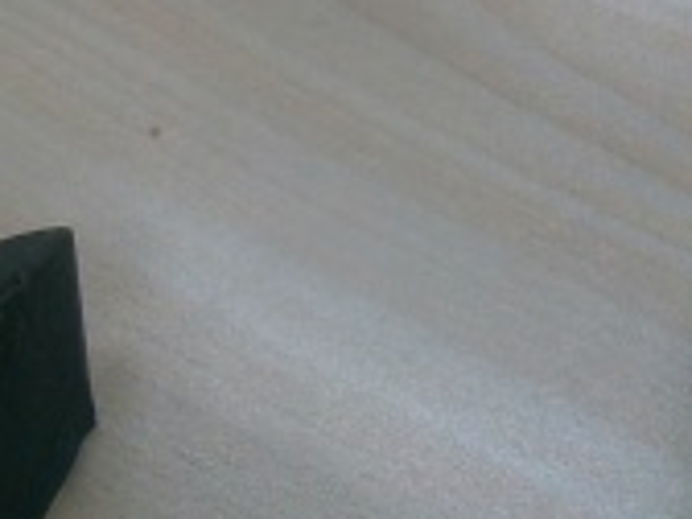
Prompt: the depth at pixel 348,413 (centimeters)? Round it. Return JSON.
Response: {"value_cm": 12}

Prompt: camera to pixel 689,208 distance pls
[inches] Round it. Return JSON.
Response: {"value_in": 5}

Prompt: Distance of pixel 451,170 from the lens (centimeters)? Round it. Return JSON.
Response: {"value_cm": 14}

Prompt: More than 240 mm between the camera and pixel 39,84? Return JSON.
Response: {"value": false}

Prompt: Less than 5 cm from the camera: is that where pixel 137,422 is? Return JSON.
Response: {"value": false}

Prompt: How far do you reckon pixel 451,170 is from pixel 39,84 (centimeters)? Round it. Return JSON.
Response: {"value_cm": 7}

